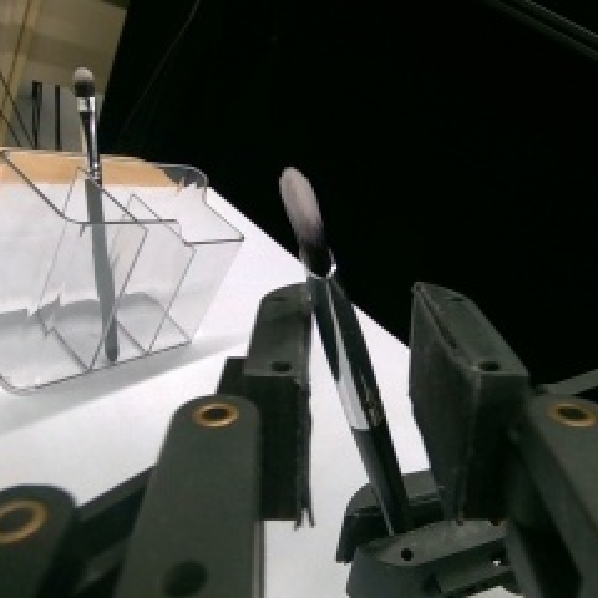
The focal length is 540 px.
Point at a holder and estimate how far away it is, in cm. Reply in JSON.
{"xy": [98, 272], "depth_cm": 25.1}
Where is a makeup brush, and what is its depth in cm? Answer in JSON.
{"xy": [362, 404], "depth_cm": 10.5}
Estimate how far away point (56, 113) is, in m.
1.68
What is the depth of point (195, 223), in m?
0.34
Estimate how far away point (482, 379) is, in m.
0.08
